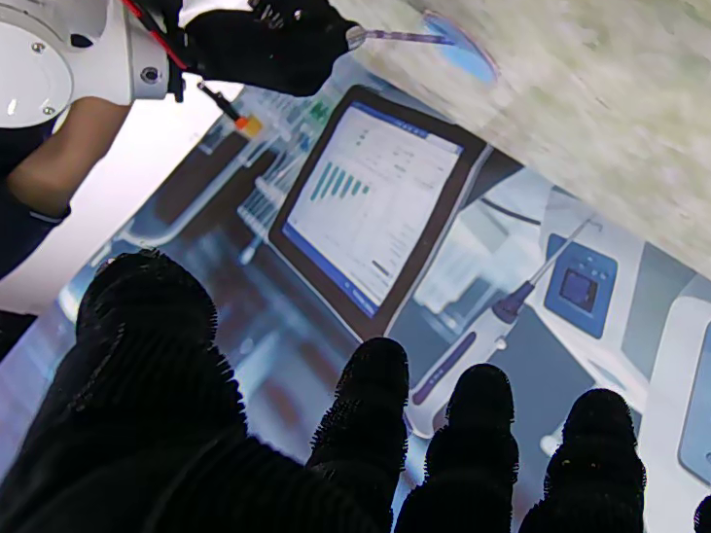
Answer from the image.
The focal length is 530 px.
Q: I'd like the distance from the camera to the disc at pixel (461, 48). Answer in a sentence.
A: That's 47 cm.
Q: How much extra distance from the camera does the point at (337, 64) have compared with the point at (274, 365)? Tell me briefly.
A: Roughly 24 cm.
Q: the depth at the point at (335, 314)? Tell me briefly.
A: Approximately 86 cm.
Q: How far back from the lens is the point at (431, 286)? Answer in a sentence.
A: It's 77 cm away.
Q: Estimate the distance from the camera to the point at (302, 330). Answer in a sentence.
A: That's 88 cm.
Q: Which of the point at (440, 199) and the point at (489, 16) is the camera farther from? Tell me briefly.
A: The point at (440, 199), I'd say.
